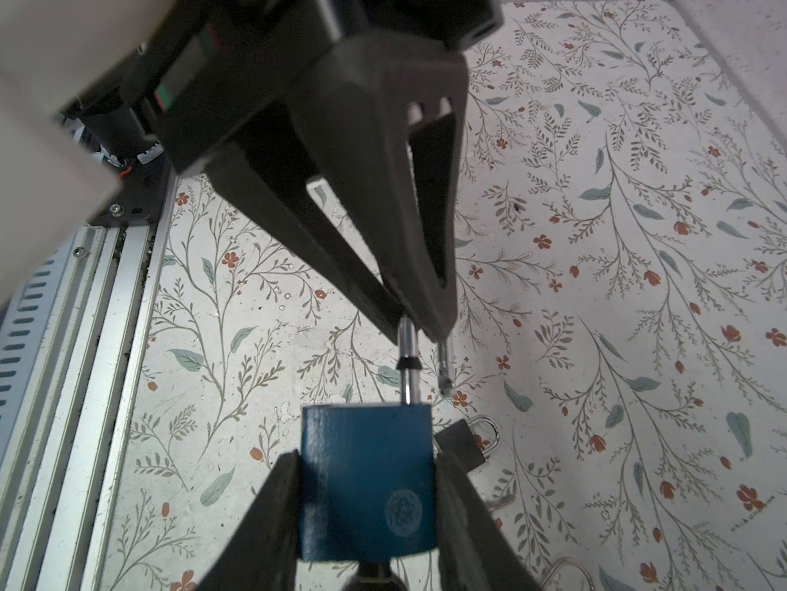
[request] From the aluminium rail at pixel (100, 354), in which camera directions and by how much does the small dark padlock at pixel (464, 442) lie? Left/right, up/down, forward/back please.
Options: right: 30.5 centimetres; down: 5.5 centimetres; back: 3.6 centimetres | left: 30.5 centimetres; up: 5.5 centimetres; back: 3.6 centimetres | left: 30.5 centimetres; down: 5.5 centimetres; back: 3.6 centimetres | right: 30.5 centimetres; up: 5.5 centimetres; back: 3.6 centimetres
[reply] right: 30.5 centimetres; down: 5.5 centimetres; back: 3.6 centimetres
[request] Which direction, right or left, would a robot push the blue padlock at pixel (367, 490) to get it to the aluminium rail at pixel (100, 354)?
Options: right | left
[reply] left
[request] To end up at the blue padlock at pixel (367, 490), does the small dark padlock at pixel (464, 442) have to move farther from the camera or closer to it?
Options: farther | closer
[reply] closer
